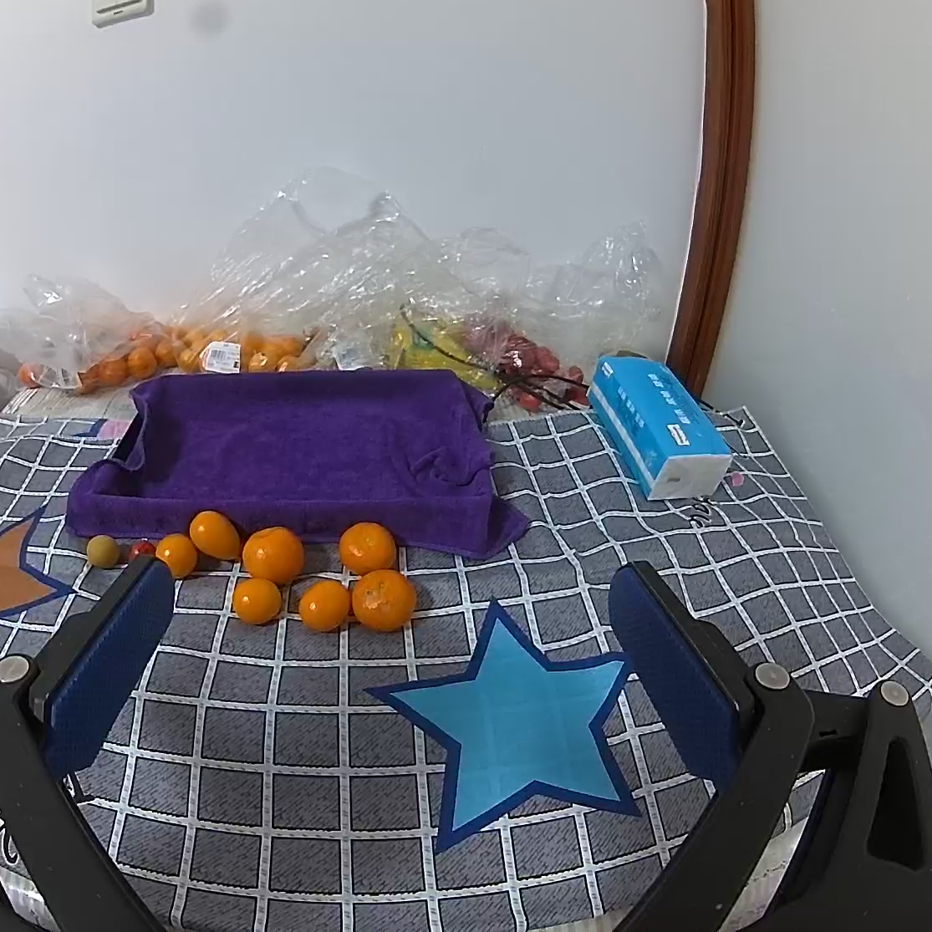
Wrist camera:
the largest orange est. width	4.2 cm
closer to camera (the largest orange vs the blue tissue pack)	the largest orange
